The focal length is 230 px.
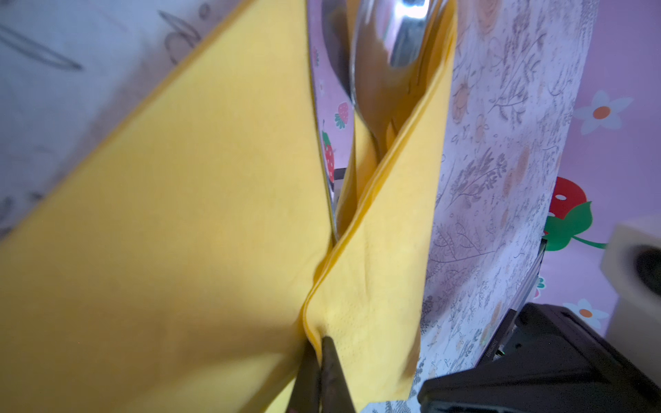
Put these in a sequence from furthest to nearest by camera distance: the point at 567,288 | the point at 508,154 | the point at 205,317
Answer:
the point at 567,288
the point at 508,154
the point at 205,317

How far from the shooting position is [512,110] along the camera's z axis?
187mm

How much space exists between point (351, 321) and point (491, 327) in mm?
350

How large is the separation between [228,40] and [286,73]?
15 mm

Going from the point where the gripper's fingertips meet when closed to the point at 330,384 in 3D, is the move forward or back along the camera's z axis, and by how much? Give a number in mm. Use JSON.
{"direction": "back", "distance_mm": 26}

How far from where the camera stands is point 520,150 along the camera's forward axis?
0.749 ft

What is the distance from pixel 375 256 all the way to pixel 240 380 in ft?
0.202

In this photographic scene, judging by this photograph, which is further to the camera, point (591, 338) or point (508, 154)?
point (508, 154)

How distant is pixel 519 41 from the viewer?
164mm

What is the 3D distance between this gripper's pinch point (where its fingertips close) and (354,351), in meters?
0.017

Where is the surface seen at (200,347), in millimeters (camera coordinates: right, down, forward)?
(-34, 34, 65)

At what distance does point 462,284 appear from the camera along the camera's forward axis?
20.6cm

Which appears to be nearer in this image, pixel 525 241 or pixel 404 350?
pixel 404 350

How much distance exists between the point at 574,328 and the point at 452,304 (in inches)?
3.04

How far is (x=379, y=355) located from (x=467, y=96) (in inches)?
5.58

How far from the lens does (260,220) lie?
6.7 cm

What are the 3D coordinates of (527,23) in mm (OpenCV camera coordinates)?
(150, -131, 167)

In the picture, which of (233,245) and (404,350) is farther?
(404,350)

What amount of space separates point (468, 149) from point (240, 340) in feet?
0.538

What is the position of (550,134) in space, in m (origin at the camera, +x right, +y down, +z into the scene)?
(0.293, -0.099, 0.294)

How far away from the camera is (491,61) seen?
14.4cm

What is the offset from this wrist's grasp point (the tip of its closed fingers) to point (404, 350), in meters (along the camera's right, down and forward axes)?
(0.044, 0.014, 0.025)

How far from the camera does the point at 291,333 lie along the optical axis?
0.083 meters

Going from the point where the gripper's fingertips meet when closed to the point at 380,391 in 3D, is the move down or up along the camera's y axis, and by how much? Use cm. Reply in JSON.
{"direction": "down", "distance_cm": 3.3}

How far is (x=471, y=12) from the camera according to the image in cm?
11.8

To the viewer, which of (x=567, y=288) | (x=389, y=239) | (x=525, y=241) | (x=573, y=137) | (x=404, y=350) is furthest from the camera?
(x=567, y=288)

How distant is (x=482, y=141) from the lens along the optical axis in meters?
0.163
